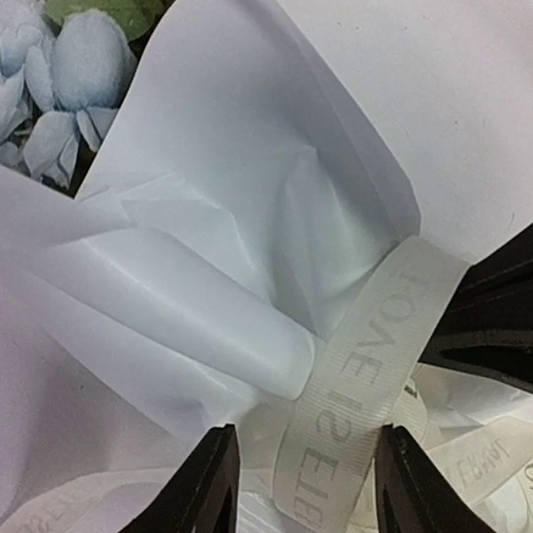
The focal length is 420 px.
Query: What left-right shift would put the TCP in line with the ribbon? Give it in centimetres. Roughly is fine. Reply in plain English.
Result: 1 centimetre right or so.
